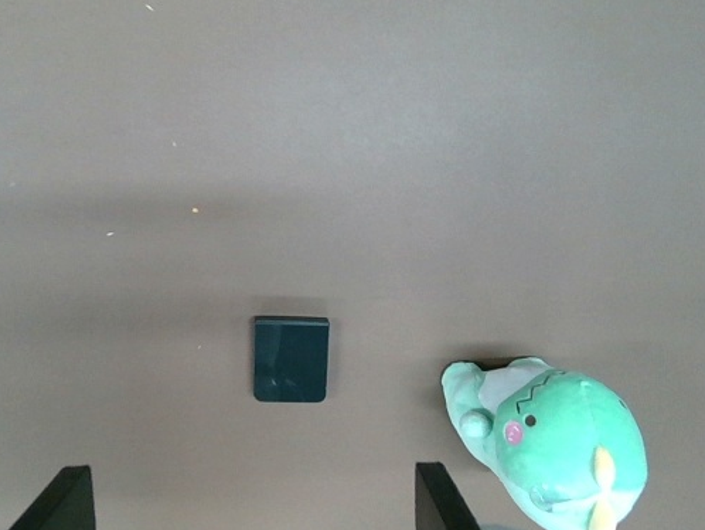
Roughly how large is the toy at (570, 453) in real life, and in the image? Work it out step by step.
Physical span: about 14.9 cm
Edge pixels: (495, 368), (625, 514)
Span in the image = sqrt((625 - 495)^2 + (514 - 368)^2) = 195 px
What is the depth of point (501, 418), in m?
0.42
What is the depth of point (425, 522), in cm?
14.5
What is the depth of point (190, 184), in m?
0.50
